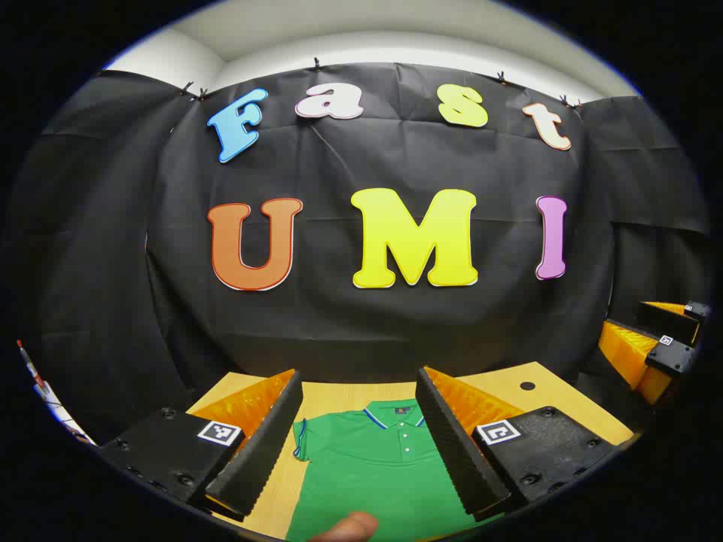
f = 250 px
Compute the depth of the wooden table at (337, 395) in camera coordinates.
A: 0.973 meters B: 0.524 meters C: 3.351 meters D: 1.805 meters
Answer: B
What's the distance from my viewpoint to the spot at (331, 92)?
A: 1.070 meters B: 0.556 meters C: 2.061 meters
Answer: B
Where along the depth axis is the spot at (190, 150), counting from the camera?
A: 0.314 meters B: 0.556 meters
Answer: B
